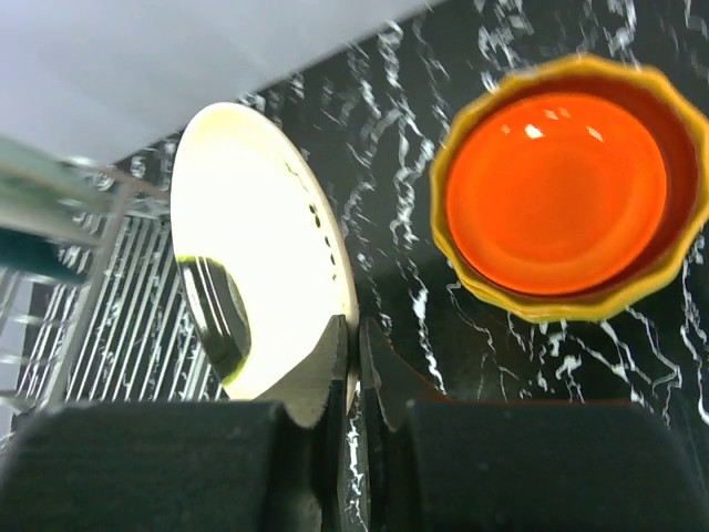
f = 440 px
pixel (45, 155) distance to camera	292mm
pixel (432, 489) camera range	30mm
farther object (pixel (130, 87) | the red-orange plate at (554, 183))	pixel (130, 87)
